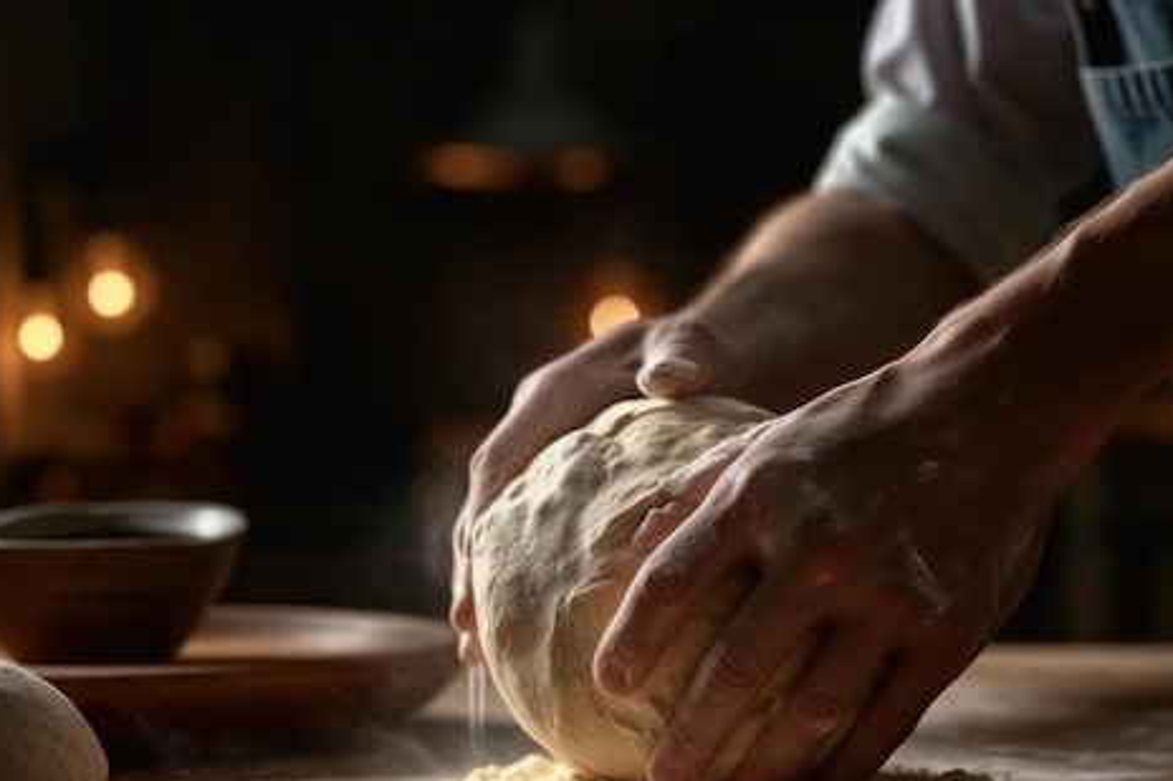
need width of the ball of dough @ (x=587, y=575)
Report lengths in m. Answer in JSON.

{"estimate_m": 0.17}

Compute the depth of the ball of dough @ (x=587, y=575) in camera coordinates. Report lengths in m. Answer in JSON.

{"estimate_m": 1.57}

